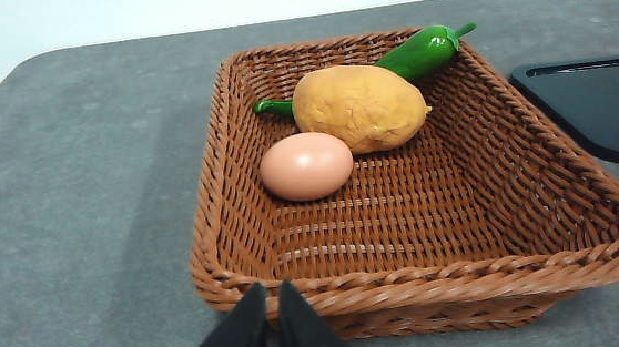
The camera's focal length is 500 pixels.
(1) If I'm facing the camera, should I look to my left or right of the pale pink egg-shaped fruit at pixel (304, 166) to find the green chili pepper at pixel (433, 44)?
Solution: left
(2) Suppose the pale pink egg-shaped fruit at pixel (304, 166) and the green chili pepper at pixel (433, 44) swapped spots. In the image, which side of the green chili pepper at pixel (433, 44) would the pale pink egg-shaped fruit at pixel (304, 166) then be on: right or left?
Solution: right
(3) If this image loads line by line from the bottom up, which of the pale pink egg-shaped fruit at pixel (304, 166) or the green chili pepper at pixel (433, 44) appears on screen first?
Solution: the pale pink egg-shaped fruit
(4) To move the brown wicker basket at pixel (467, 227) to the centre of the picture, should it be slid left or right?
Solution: left
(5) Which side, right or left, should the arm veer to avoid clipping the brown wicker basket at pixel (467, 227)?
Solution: left
